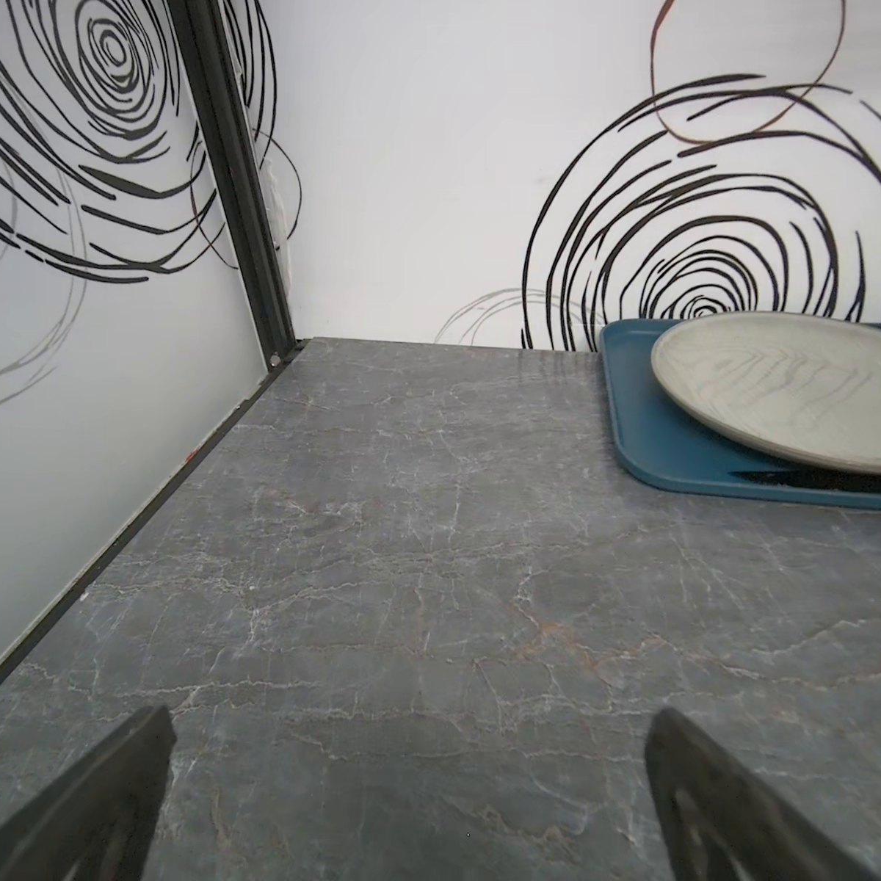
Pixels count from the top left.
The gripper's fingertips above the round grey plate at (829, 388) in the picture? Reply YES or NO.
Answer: NO.
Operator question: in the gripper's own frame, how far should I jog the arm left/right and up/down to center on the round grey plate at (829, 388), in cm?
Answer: The gripper should go 30.1 cm to the right and 3.6 cm down.
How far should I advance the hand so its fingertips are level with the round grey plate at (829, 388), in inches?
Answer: 10.5 in from the fingertips.
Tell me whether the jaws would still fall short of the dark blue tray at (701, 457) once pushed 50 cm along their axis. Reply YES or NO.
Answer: NO
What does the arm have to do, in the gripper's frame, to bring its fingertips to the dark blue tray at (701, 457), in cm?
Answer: In the end effector's frame, the offset from the fingertips to the dark blue tray at (701, 457) is 19.0 cm to the right, 6.3 cm down and 21.9 cm forward.
